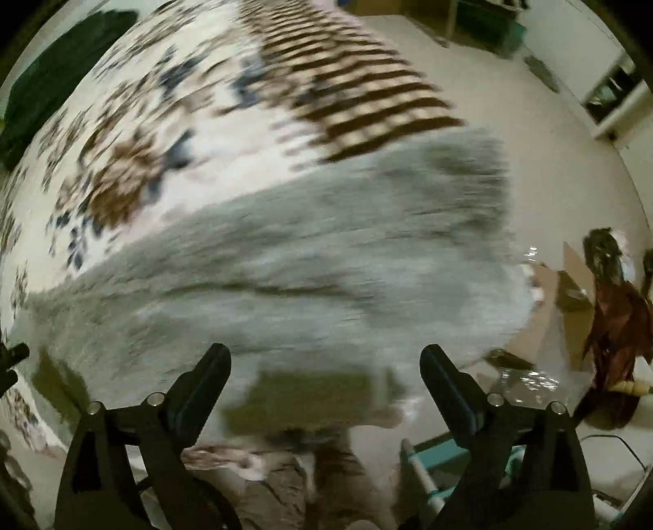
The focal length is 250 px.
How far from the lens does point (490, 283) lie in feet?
0.593

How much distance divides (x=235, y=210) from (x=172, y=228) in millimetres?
68

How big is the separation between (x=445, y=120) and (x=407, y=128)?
4.6 cm

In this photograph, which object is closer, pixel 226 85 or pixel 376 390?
pixel 376 390

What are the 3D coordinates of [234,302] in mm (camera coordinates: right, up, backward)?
(-73, -23, -195)

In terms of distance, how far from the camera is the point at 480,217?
18.9 cm

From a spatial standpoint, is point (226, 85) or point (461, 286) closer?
point (461, 286)

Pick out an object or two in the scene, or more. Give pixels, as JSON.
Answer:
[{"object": "dark red garment", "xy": [616, 326]}, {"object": "dark green cloth", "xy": [53, 73]}, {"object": "pale floor", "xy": [550, 162]}]

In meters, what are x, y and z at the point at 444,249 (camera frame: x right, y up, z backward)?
(0.097, 0.021, -0.187)

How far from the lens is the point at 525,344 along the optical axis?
0.576 feet

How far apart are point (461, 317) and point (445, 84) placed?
0.892 feet

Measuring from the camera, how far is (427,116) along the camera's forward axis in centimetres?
19.2

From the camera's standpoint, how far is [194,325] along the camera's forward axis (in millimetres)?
195

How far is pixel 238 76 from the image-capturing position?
0.218 metres

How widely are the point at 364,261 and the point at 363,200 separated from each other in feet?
0.160

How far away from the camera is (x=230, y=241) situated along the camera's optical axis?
0.200 meters

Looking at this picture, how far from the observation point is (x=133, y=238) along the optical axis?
0.208m
